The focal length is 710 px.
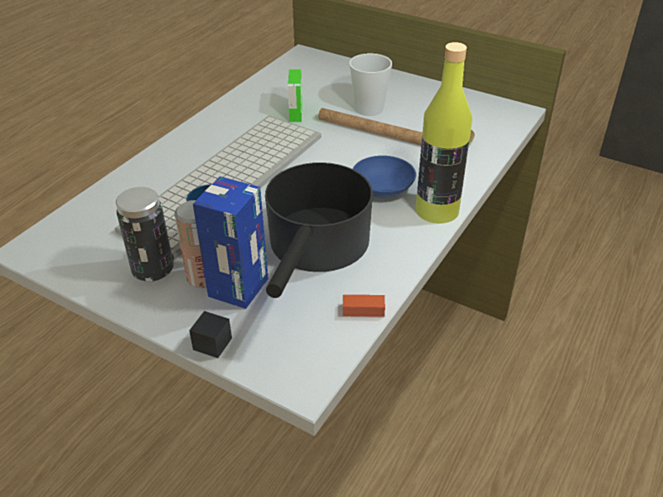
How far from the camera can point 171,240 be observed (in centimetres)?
115.3

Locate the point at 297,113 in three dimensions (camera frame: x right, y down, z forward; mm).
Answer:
(-69, -277, 1452)

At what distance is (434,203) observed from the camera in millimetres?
1184

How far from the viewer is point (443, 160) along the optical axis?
1127mm

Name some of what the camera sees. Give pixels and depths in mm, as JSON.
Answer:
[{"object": "pot", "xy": [316, 205], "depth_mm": 1236}, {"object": "cube", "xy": [210, 334], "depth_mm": 965}, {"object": "jar", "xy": [144, 234], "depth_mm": 1037}, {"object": "box", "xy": [295, 95], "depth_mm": 1426}]

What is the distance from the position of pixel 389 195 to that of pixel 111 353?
38.25 inches

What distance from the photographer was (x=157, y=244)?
1.061 meters

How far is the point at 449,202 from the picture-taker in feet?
3.882

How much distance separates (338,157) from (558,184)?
127.8 centimetres

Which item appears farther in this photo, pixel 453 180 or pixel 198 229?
pixel 453 180

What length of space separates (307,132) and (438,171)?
359 mm

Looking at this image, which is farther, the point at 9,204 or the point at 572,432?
the point at 9,204

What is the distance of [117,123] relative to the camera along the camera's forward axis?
8.896ft

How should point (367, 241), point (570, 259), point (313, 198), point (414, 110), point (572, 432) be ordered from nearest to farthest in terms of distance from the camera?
point (367, 241)
point (313, 198)
point (414, 110)
point (572, 432)
point (570, 259)

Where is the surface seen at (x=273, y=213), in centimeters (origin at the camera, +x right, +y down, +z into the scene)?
(-8.9, -5.4, 108.5)

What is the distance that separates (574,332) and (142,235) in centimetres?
127.4

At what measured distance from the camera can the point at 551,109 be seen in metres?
1.502

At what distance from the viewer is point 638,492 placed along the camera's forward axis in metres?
1.532
